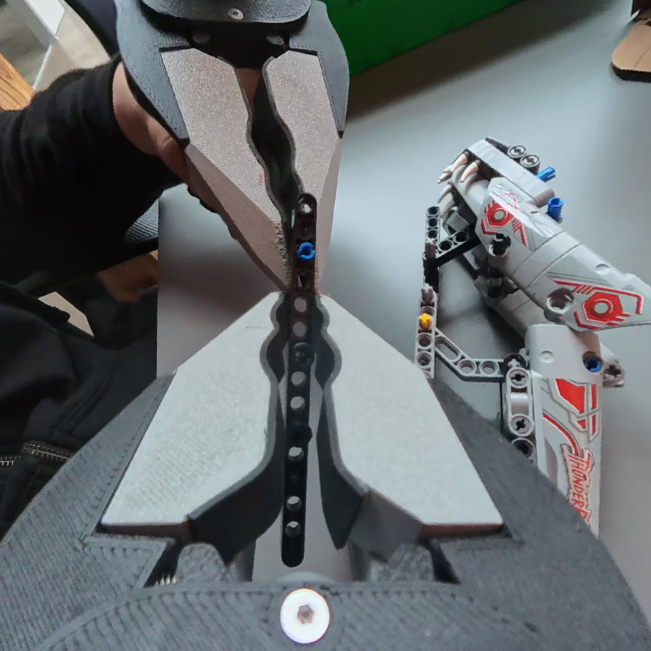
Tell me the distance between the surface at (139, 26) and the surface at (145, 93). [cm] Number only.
3.1
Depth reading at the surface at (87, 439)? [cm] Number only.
23.3
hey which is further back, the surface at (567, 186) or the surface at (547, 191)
surface at (567, 186)
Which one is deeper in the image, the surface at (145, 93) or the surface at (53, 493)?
surface at (145, 93)
